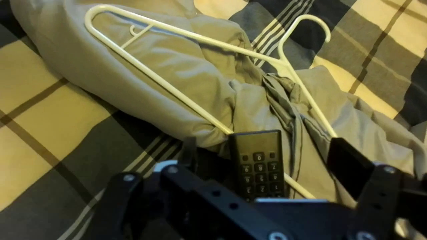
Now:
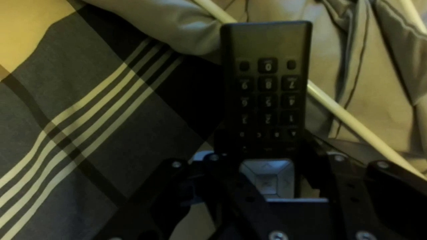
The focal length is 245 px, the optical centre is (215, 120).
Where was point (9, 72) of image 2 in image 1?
[59, 160]
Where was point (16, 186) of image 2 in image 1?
out of view
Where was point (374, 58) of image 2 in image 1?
[308, 151]
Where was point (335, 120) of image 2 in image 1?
[290, 189]
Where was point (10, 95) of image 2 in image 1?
[59, 178]
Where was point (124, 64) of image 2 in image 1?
[145, 152]
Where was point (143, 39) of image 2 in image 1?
[157, 135]
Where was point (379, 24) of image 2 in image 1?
[308, 132]
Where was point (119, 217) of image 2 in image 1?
on the gripper
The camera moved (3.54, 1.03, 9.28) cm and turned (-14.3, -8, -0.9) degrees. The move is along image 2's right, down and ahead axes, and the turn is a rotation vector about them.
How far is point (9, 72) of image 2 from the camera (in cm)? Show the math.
Match in image 1: (59, 160)
Lens distortion: small
Corrected for the turn = (59, 160) rotated by (14.3, 8, 0.9) degrees = (104, 96)
Parallax in x = 104 - 9 = 95 px
Pixels from centre = 104 - 215 = -111 px
Depth = (focal length * move right - pixels from centre * move ahead) / parallax = (245 * 3.54 - (-111) * 9.28) / 95 = (867.3 - (-1030.08)) / 95 = 1897.38 / 95 = 20.0 cm
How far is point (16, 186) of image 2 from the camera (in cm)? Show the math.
Match in image 1: out of view, so can't triangulate
Depth by eye: about 18.1 cm
